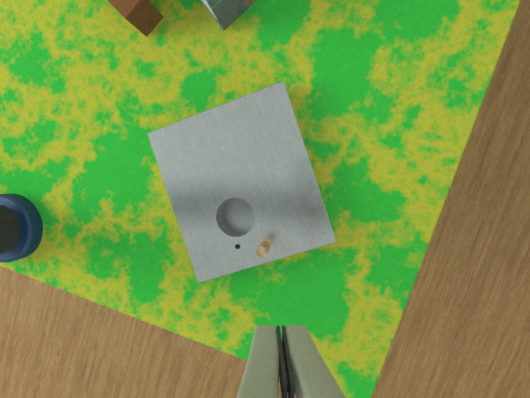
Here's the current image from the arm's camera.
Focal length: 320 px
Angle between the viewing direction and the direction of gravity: 9 degrees
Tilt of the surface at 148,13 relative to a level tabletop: 90 degrees
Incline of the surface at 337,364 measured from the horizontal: 0 degrees
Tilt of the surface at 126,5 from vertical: 90 degrees
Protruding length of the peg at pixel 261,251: 0.044 meters
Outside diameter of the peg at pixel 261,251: 0.011 meters
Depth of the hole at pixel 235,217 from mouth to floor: 0.026 meters
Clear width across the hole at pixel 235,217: 0.045 meters
